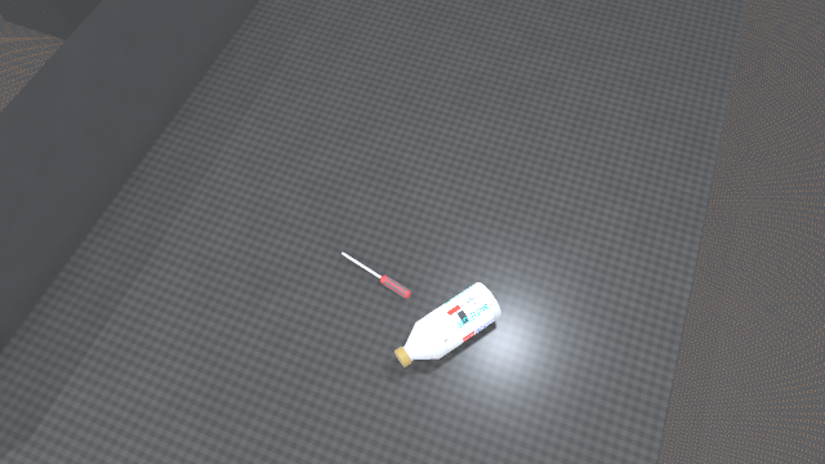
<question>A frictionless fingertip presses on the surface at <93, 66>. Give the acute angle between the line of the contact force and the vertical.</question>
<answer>about 90 deg</answer>
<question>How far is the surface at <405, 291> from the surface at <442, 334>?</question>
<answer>about 4.6in</answer>
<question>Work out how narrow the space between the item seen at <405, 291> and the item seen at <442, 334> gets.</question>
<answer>about 2.2in</answer>
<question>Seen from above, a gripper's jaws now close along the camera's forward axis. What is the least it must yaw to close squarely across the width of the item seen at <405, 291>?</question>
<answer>about 34 deg</answer>
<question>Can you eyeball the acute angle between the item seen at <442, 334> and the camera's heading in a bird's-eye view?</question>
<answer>about 58 deg</answer>
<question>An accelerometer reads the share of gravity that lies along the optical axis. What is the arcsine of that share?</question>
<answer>about 62 deg</answer>
